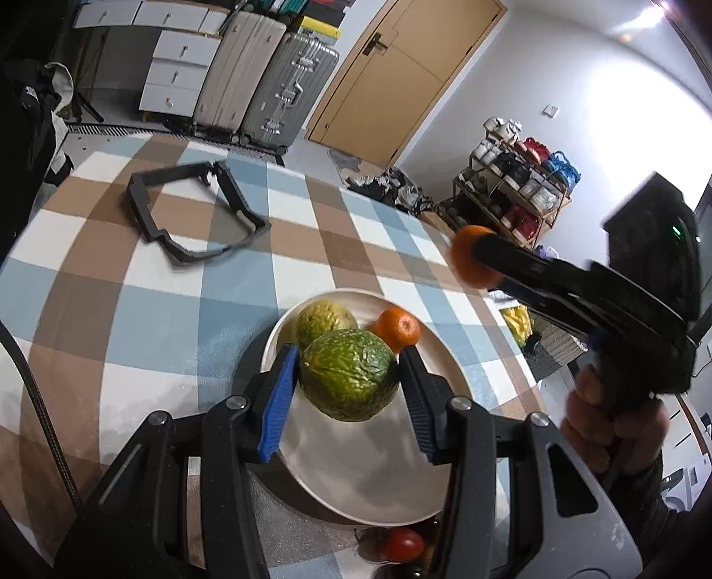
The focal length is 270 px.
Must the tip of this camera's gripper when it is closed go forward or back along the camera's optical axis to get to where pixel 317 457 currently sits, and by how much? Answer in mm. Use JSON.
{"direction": "forward", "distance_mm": 37}

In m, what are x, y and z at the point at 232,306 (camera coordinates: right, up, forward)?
(-0.107, -0.024, 0.233)

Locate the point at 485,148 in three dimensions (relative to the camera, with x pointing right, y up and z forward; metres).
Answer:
(1.072, 1.038, 1.784)

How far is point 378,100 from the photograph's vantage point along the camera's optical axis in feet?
8.02

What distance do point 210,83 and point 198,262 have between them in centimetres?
165.9

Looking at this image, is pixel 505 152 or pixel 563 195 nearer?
pixel 563 195

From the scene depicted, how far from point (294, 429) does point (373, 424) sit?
0.242 ft

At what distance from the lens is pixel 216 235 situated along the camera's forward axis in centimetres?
27.9

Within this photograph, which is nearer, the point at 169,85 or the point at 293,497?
the point at 293,497

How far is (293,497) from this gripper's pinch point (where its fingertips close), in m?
0.13

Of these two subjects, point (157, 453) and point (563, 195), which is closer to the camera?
point (157, 453)

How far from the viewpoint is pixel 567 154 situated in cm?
156.2

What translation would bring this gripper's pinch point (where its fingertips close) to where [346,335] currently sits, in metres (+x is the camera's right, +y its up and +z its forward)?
(-0.001, 0.011, -0.011)

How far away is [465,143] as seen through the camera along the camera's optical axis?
96.45 inches

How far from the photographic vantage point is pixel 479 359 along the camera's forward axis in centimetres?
38.5

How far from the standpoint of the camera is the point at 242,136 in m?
1.56

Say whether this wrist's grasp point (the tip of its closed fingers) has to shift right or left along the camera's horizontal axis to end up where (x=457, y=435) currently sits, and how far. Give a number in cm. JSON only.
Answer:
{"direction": "right", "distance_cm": 3.1}

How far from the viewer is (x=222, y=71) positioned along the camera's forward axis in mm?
1153

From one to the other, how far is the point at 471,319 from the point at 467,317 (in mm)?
10

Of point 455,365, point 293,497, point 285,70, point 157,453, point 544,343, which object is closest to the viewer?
point 157,453

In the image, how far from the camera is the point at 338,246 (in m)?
0.39

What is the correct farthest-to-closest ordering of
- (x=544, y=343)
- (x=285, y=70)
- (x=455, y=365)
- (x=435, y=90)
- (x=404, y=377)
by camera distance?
(x=435, y=90)
(x=285, y=70)
(x=544, y=343)
(x=455, y=365)
(x=404, y=377)

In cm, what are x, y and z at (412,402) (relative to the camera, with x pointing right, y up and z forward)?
(2.4, -4.6, 9.3)

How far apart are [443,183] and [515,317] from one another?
2096mm

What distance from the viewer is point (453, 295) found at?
480 mm

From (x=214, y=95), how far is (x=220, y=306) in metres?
1.71

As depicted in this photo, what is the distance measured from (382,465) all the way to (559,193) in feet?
6.47
